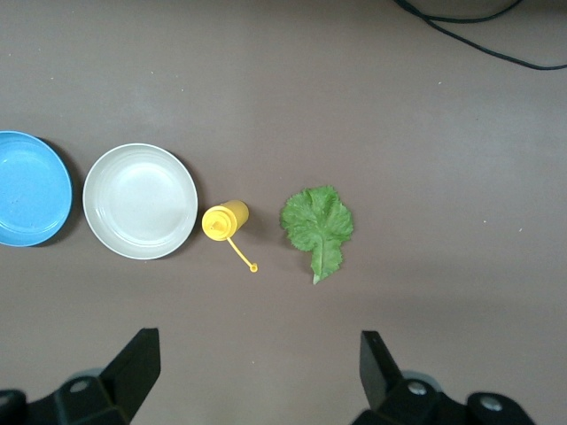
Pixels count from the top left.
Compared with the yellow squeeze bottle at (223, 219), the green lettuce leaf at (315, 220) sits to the right in the photo.
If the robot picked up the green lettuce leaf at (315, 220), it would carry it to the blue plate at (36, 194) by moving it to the left in the frame.
